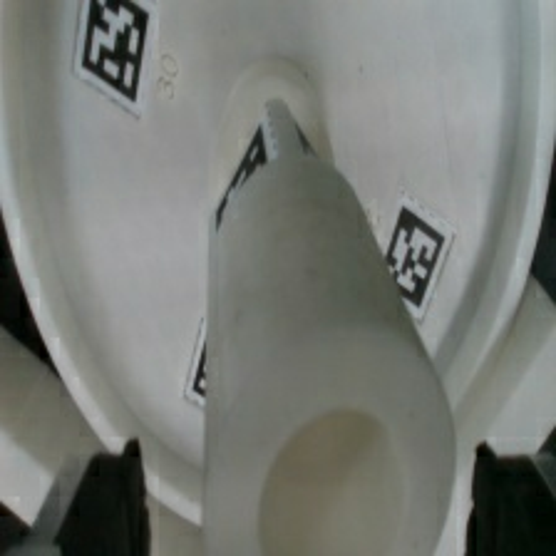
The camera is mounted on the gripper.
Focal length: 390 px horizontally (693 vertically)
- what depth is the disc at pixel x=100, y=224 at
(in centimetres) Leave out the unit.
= 15.8
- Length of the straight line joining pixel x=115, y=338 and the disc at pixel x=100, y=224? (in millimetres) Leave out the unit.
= 29
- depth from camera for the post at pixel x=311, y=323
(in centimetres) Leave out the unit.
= 5.7
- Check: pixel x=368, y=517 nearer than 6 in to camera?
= yes
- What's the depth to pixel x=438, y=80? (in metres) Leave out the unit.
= 0.148
